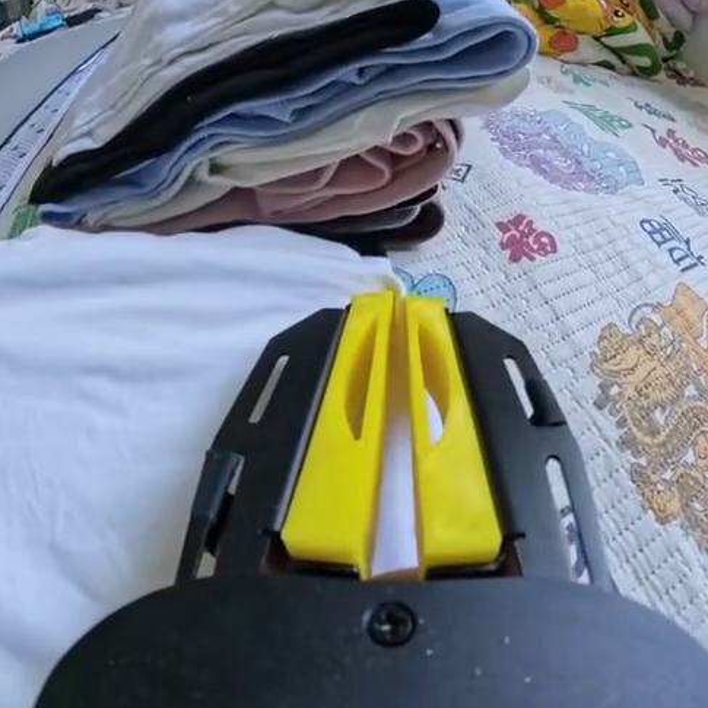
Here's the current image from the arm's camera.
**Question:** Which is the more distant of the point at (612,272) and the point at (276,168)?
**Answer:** the point at (612,272)

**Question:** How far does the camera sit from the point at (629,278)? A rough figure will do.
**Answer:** 35 cm

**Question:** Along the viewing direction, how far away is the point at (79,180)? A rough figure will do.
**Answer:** 28 cm

